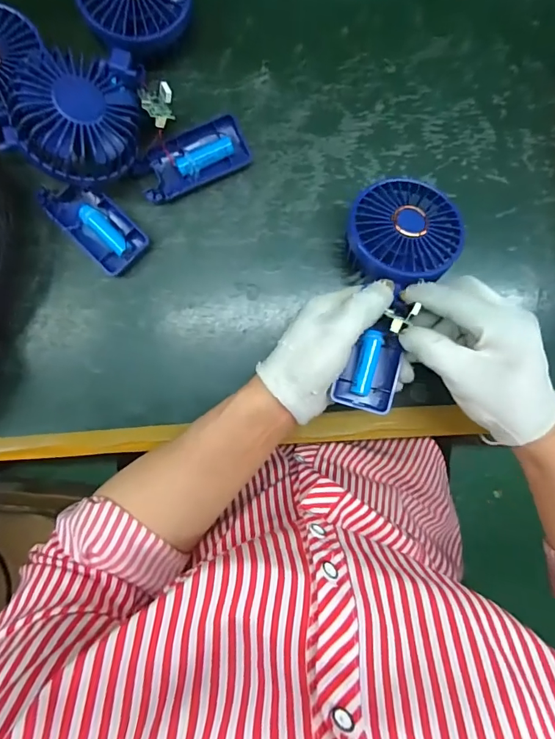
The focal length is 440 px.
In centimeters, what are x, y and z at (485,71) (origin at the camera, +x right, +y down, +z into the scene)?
(18.2, -26.3, 37.1)

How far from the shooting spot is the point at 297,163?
0.37 metres

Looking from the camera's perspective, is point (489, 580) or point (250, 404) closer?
point (250, 404)

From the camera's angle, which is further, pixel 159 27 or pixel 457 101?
pixel 457 101

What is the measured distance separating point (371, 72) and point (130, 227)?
9.72 inches

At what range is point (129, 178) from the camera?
36.6cm

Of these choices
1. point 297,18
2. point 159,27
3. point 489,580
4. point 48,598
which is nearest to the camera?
point 48,598

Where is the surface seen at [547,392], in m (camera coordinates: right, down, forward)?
(0.186, 0.015, 0.301)

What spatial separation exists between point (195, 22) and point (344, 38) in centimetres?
12.8

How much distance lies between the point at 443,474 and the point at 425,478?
0.03 metres

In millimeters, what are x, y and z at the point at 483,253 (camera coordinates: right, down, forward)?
(183, -103, 382)

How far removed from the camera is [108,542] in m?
0.32

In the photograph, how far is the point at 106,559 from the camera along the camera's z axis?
31.6 cm

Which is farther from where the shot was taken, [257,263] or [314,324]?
[257,263]

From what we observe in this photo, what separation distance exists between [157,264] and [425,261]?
0.720ft

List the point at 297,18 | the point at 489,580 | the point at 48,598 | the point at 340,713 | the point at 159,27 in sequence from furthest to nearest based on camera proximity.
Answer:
the point at 489,580, the point at 297,18, the point at 159,27, the point at 48,598, the point at 340,713

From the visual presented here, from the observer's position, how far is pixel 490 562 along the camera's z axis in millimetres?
1020

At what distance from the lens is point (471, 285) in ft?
1.01

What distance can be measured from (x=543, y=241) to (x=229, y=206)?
28.0 cm

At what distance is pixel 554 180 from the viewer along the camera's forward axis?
1.245ft

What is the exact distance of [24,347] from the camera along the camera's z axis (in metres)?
0.37

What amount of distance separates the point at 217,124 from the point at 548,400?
33.6 centimetres

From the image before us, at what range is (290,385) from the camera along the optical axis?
1.004 ft
